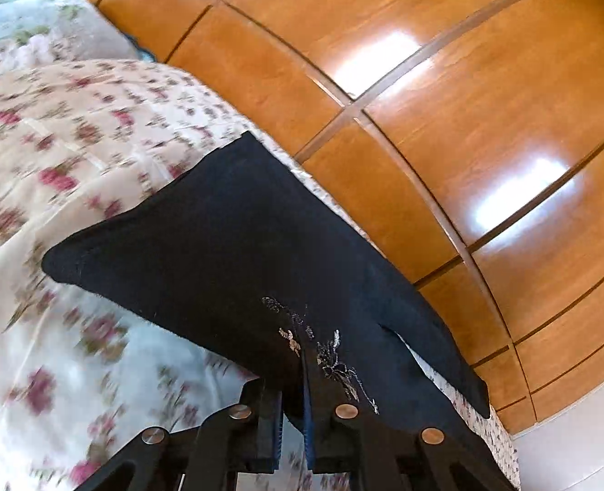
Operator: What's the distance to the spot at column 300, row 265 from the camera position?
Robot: ~10.3 in
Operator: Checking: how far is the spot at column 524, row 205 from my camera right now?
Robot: ~18.7 in
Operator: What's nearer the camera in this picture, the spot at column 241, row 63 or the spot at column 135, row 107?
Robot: the spot at column 135, row 107
